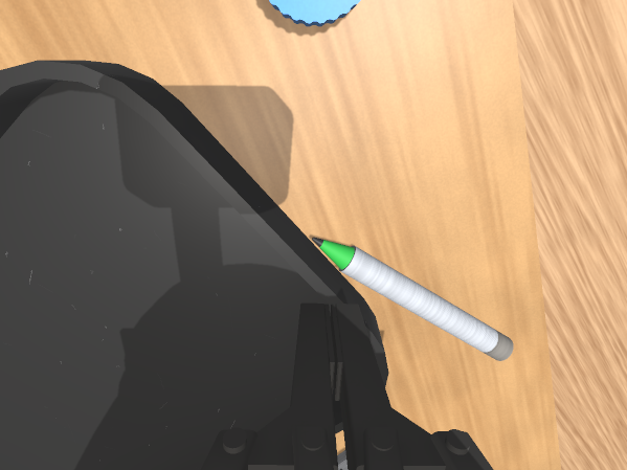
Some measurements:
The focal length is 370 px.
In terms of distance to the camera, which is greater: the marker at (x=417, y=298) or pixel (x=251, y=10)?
The marker at (x=417, y=298), I'd say.
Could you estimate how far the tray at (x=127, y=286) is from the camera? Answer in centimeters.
Depth: 15.0 cm.
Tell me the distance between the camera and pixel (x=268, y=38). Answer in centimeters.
11.6 cm, roughly.
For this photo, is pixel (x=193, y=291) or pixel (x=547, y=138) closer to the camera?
Pixel (x=547, y=138) sits closer.
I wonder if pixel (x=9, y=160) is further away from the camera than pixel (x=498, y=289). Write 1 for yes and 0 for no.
0
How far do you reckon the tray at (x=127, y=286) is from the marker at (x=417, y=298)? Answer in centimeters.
Somewhere around 11.5 cm.
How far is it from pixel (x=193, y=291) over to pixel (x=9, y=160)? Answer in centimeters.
The distance is about 7.7 cm.
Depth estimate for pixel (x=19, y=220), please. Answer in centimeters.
I'd say 13.7 cm.
